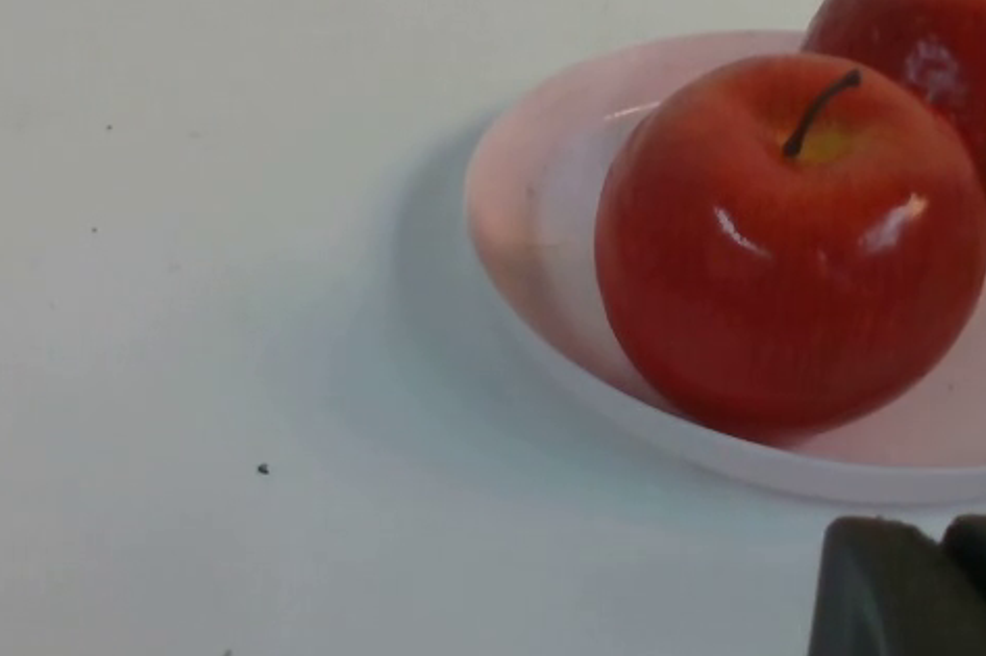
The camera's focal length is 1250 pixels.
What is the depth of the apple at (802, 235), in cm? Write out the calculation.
Real span ≈ 7.6 cm
Edge pixels: (608, 314), (971, 168)
Span in the image = √((971 − 608)² + (314 − 168)²) = 391 px
Distance from the camera = focal length × real span ÷ span in the image = 1250 × 7.6 ÷ 391 = 24.3 cm
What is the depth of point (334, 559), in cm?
25.9
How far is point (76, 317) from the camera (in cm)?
31.4
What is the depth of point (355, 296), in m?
0.320
